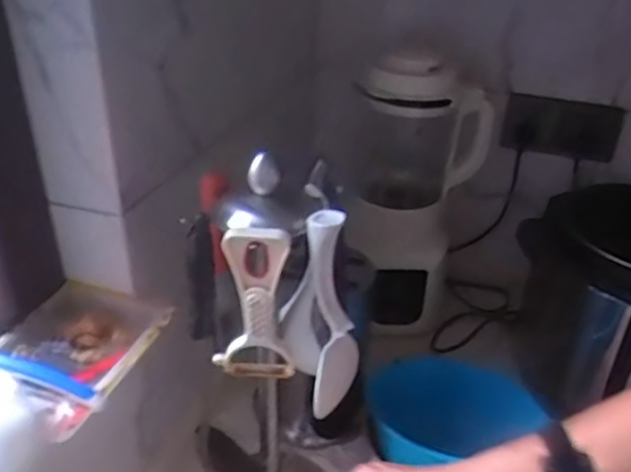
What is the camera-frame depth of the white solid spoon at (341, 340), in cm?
52.6
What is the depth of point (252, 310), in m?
0.49
